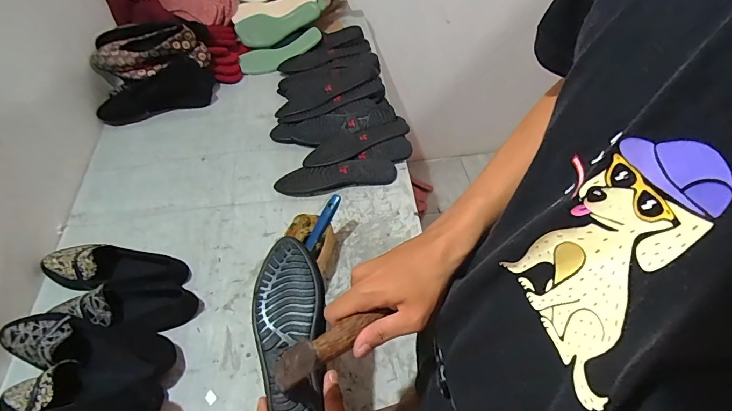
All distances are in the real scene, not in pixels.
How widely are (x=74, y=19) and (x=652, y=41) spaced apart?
1.231 metres

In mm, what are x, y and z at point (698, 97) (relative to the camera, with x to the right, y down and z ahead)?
(131, -43, 157)

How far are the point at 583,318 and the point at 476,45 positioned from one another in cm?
131.3

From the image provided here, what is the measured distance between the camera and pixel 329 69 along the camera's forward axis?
39.71 inches

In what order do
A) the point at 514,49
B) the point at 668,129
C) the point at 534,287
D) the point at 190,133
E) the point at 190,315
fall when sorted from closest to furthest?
the point at 668,129 → the point at 534,287 → the point at 190,315 → the point at 190,133 → the point at 514,49

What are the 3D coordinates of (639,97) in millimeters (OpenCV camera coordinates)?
(126, -50, 184)

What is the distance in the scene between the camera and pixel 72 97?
2.881 feet

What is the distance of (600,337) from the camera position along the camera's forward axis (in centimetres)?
21.9

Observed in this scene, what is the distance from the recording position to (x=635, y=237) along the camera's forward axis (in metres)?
0.194

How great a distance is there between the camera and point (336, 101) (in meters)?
0.921

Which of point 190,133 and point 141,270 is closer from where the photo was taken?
point 141,270

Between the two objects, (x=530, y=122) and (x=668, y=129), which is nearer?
(x=668, y=129)

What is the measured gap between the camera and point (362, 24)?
1.132 meters

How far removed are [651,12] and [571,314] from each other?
16.5cm

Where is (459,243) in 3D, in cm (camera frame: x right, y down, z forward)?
(8.8, 3.6, 37.8)

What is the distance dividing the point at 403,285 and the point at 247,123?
69.8 centimetres

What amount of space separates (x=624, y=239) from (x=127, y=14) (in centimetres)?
127.4

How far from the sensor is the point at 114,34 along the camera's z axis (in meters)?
0.936

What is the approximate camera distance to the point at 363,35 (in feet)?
3.535

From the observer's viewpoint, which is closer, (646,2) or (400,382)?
(646,2)

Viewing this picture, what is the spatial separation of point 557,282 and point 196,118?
0.911 meters

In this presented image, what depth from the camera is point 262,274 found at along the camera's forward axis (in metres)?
0.474

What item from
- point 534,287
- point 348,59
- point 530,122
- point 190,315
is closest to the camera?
point 534,287
